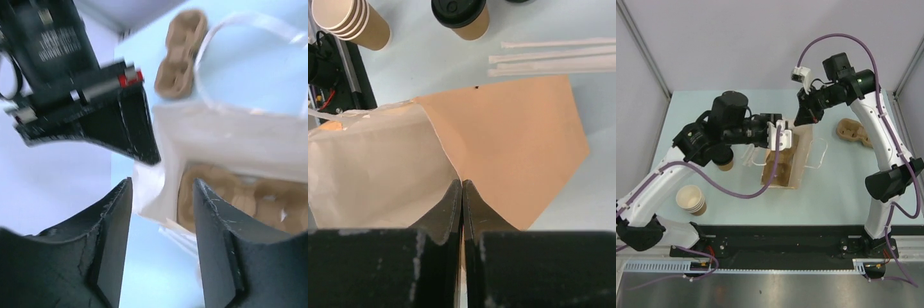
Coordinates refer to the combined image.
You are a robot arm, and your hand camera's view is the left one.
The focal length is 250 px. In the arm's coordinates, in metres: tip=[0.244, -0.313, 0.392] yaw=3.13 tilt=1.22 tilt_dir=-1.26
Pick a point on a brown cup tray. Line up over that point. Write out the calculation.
Brown cup tray: pixel (246, 199)
Where the gripper would land: (305, 201)
Offset right in the image ≈ -0.074 m
Offset up in the image ≈ 0.003 m
Image right, in the arm's axes = (cos(yaw), sin(yaw)) = (cos(3.13), sin(3.13)) = (-1.000, 0.012)
Image up, in the arm's axes = (-sin(yaw), cos(yaw)) = (-0.012, -1.000)
Move = offset right × image right + offset up × image up = -0.074 × (-1.000, 0.012) + 0.003 × (-0.012, -1.000) = (0.074, -0.004) m
New position = tip + move = (0.244, -0.313) + (0.074, -0.004) = (0.318, -0.317) m
Distance to move = √(0.074² + (-0.004)²) = 0.074 m
Already lined up (within 0.02 m)? 0.074 ≥ 0.02, so no
